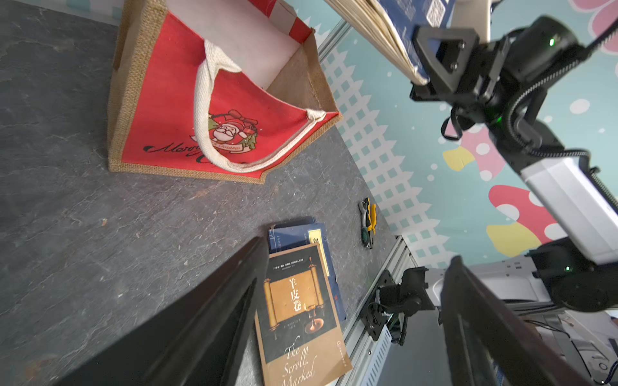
### Looking at this photo, is the spot at 196,276 farther from the camera than the spot at 212,332?
Yes

### From this vantage point, how far off is the spot at 532,210 (mm)?
That's 600 millimetres.

### How far does the camera sit from the spot at 114,302 (mm)?
The spot at 114,302 sits about 274 millimetres away.

### From this vantage point, how far off is the spot at 279,324 (mm)?
The camera is 370 millimetres from the spot at 279,324.

### How far away from the viewer does the spot at 259,23 sit (mm)?
Roughly 351 millimetres from the viewpoint.

### Depth reading at the spot at 59,195 (mm)?
Approximately 271 millimetres.

### how far is the spot at 212,332 from the spot at 196,276 in real life
Give it in mm.
I get 335 millimetres.

### Measure the spot at 259,23 to the spot at 279,324, straight line. Give it in mm.
470 millimetres

